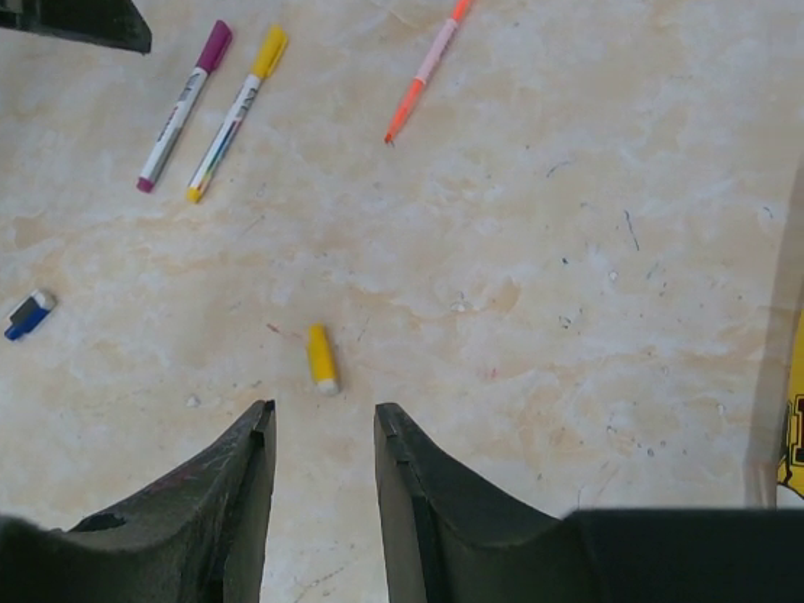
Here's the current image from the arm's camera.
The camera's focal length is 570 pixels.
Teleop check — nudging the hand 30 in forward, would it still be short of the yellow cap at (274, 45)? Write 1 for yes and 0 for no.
0
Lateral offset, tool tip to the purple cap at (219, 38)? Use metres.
0.084 m to the left.
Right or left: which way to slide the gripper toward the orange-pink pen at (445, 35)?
Right.
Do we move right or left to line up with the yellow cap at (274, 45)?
Left.
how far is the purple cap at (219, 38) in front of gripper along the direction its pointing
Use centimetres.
Around 35.5 cm.
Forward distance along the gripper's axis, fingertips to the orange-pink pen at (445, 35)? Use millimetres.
Around 307 mm.
